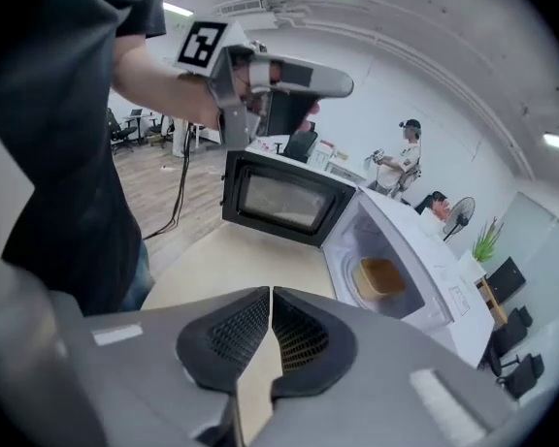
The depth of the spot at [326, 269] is 462 millimeters.
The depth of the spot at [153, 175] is 1780 millimeters.
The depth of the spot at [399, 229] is 247 millimeters.
